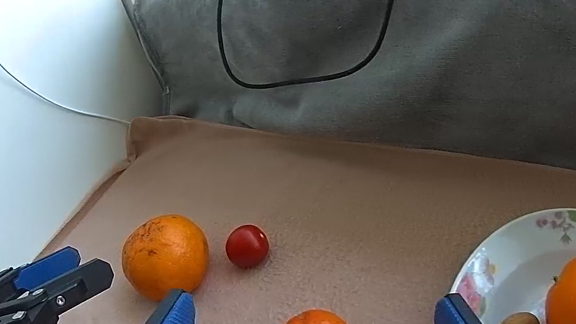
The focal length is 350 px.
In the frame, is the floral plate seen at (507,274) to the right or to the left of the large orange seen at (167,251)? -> right
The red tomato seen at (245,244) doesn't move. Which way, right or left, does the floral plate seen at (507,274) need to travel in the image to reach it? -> left
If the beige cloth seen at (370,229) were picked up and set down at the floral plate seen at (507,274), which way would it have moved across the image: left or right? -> right
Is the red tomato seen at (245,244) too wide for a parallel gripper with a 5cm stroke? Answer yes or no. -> No.
